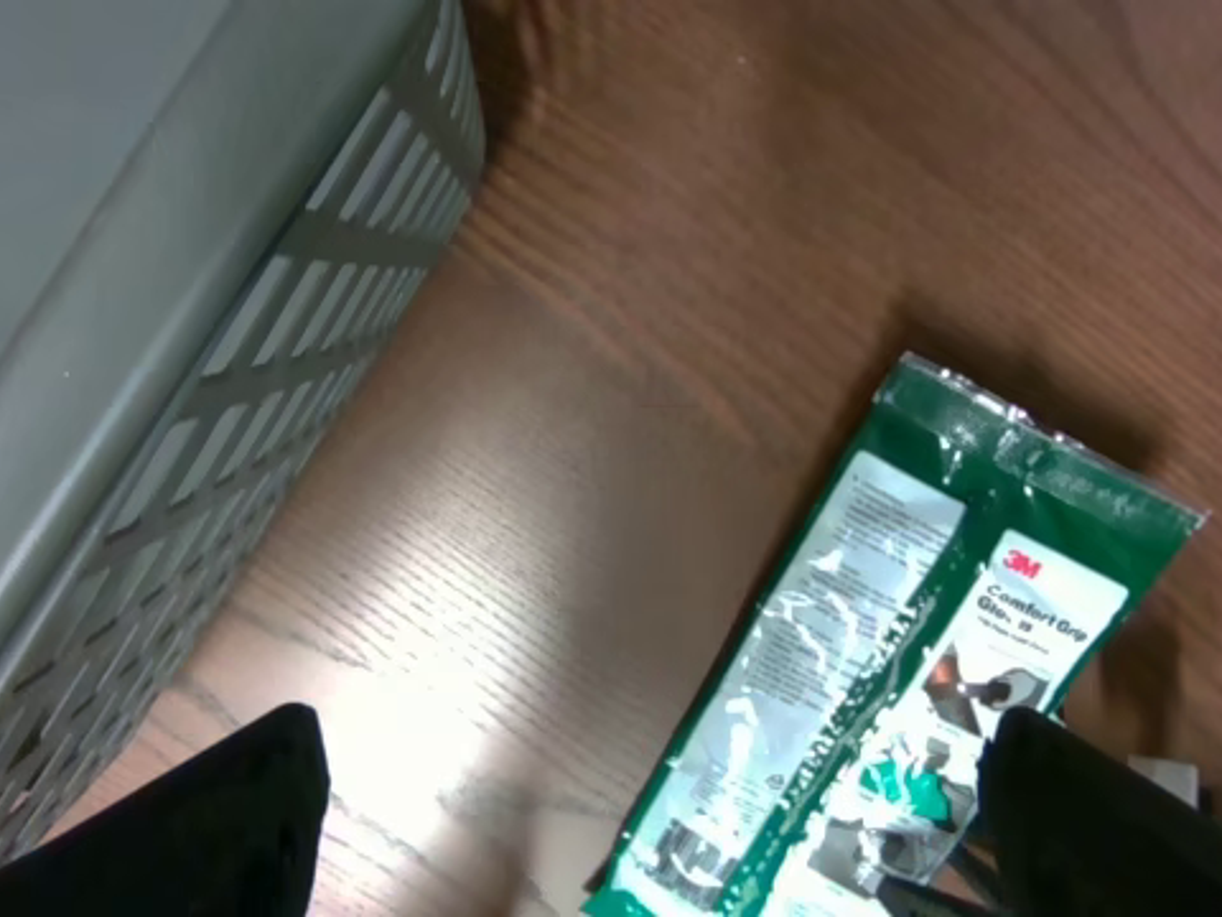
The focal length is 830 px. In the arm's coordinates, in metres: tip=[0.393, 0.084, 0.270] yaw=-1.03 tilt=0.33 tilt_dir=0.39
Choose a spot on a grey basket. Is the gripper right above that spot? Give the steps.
Grey basket: pixel (253, 253)
Where the gripper would land: (615, 450)
Gap right in the picture ≈ -0.054 m
Gap up in the picture ≈ 0.059 m
Picture right, in the arm's axes = (cos(yaw), sin(yaw)) = (cos(-1.03), sin(-1.03)) = (0.515, -0.857)
Picture up, in the arm's axes = (-sin(yaw), cos(yaw)) = (0.857, 0.515)
Move = gap right × picture right + gap up × picture up = -0.054 × (0.515, -0.857) + 0.059 × (0.857, 0.515) = (0.023, 0.077) m
New position = tip + move = (0.393, 0.084) + (0.023, 0.077) = (0.416, 0.161) m
Length of the move = √(0.023² + 0.077²) = 0.080 m
Lined up (within 0.02 m)? 0.080 ≥ 0.02, so no
